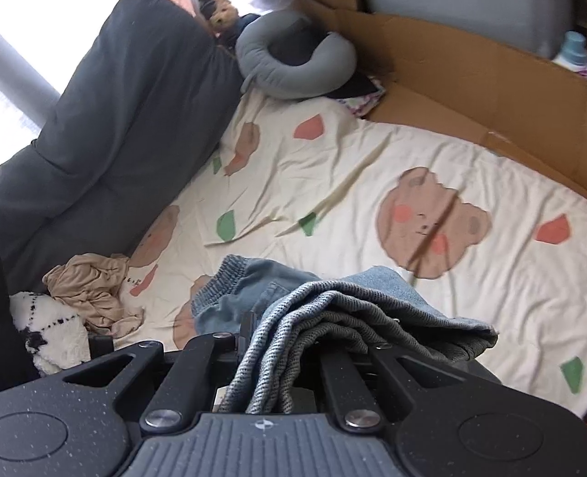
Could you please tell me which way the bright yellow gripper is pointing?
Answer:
The gripper is actually black, not yellow, and it points up from the bottom of the photo.
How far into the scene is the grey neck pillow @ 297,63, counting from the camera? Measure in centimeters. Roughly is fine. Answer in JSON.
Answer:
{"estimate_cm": 75}
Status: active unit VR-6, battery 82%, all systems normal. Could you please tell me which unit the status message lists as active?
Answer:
It's VR-6.
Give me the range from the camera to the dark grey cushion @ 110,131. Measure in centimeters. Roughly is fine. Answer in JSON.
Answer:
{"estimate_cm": 69}
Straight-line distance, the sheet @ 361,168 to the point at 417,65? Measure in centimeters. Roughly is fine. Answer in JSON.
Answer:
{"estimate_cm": 29}
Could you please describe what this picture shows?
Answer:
A black gripper holds a piece of blue-grey fabric above a bed with a cream, bear-patterned sheet, with pillows and other soft items around the edges.
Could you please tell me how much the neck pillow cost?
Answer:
Sorry, the photo can't show that.
